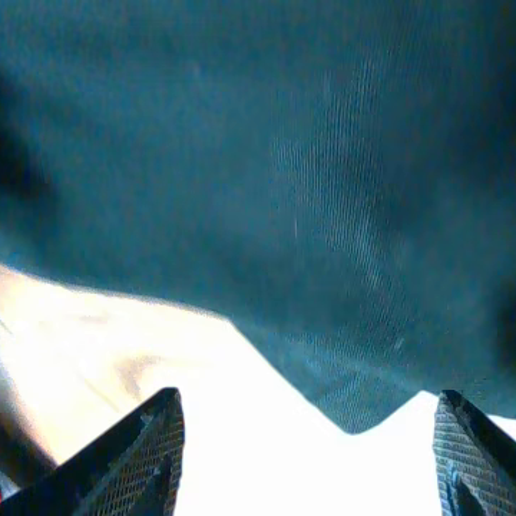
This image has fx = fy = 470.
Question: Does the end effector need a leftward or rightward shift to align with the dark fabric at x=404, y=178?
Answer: Should be right.

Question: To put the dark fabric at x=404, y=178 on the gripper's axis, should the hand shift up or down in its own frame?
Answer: Move up.

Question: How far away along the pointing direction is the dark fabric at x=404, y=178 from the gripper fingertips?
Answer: Around 0.047 meters forward.

